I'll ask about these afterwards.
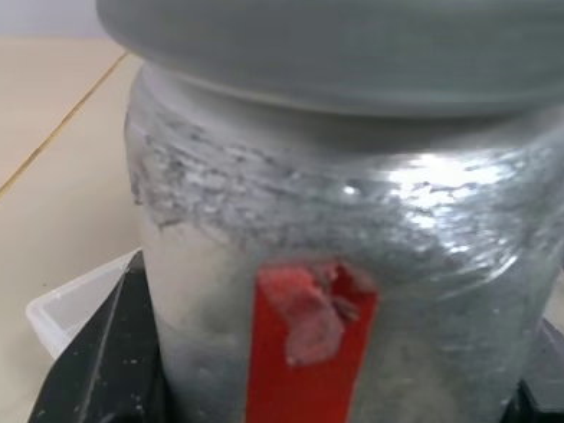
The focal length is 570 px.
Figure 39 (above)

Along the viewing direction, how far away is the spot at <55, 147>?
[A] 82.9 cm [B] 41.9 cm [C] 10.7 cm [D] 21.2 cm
[B]
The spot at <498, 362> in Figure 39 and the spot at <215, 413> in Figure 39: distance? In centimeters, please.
3.0 cm
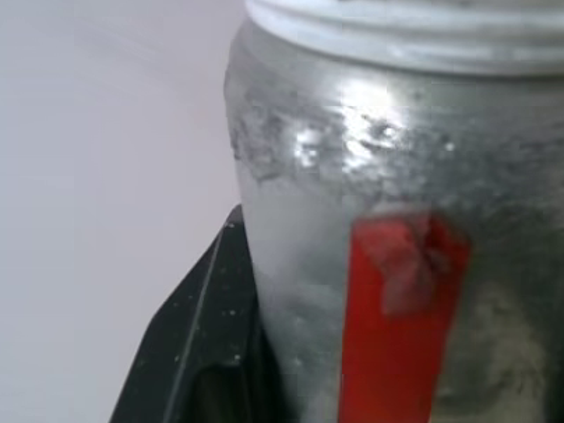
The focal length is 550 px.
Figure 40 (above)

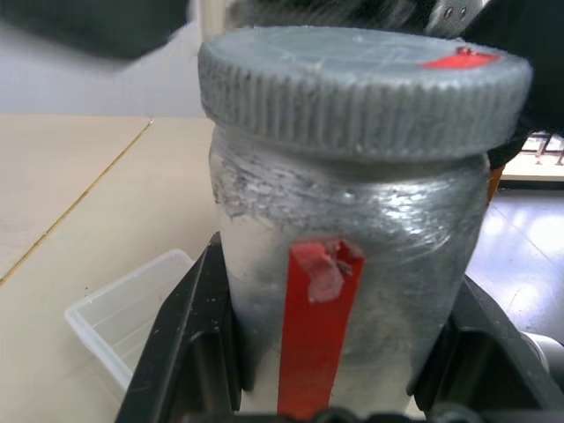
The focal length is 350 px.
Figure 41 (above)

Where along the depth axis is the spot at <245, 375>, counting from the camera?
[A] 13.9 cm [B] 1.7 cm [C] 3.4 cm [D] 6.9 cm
[D]
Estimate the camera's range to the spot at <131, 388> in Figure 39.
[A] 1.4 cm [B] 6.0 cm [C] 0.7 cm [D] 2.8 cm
[B]
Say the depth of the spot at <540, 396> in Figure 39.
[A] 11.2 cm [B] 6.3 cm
[B]
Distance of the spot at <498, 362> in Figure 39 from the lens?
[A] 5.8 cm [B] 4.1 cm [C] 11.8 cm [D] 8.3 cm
[A]
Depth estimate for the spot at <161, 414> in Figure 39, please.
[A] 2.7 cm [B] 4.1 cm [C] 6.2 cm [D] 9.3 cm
[C]
